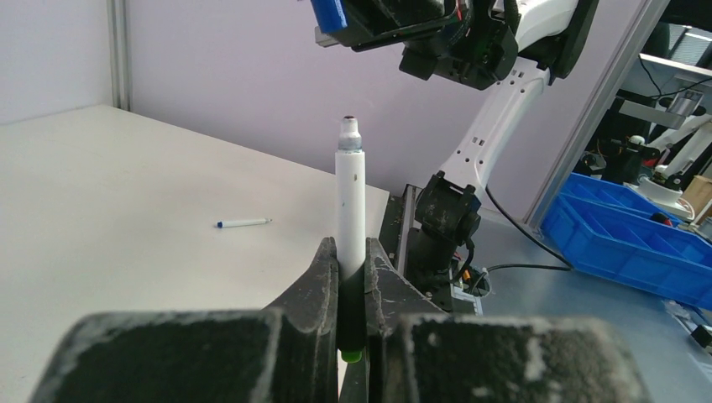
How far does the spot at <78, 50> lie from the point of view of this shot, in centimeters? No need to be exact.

Looks like 74 centimeters.

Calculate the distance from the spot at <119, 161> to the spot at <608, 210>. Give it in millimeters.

Looks like 998 millimeters.

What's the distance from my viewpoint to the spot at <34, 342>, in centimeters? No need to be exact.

32 centimeters.

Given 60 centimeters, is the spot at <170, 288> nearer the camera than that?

yes

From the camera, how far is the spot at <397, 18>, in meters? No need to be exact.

It's about 0.15 meters away.

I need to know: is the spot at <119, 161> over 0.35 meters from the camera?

yes

